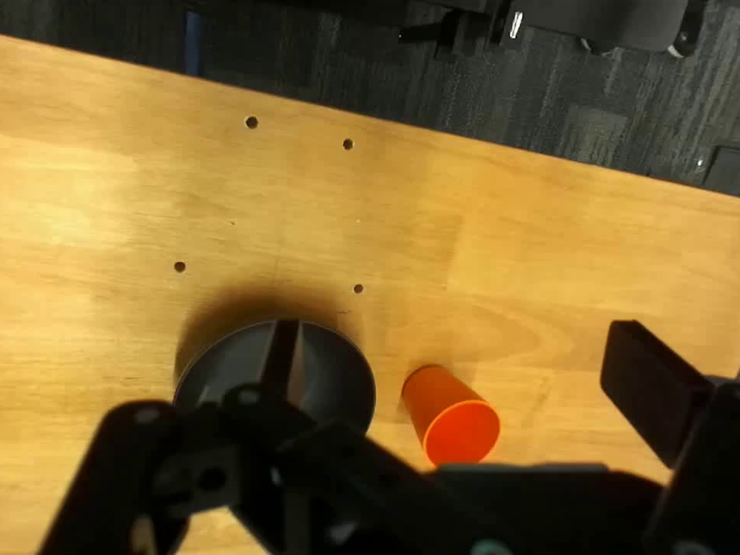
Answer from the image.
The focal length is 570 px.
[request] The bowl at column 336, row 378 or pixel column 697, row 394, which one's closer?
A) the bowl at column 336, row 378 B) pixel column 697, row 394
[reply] B) pixel column 697, row 394
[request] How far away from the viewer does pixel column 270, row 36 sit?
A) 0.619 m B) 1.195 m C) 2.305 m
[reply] B) 1.195 m
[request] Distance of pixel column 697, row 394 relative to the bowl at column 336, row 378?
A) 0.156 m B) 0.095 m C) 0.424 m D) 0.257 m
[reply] C) 0.424 m
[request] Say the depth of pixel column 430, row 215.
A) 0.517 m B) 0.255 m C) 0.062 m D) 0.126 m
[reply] A) 0.517 m
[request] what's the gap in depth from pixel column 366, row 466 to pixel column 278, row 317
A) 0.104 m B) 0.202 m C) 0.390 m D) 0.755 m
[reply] C) 0.390 m
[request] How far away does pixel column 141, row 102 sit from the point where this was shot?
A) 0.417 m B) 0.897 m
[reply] A) 0.417 m
